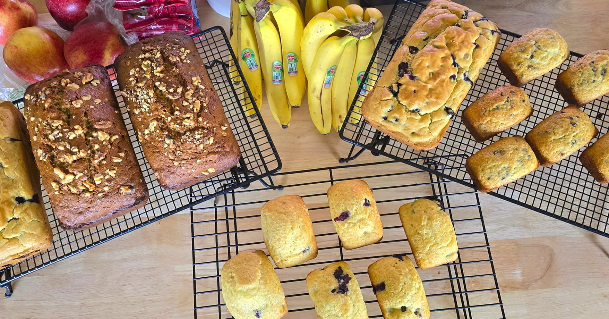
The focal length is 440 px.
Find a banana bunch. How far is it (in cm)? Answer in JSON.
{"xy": [338, 60], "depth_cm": 64.3}
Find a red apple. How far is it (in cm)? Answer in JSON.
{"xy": [93, 45], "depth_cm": 61.1}
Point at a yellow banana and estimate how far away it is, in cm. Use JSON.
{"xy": [325, 80], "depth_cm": 63.6}
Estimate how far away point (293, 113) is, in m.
0.702
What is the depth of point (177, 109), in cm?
52.2
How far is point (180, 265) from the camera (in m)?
0.658
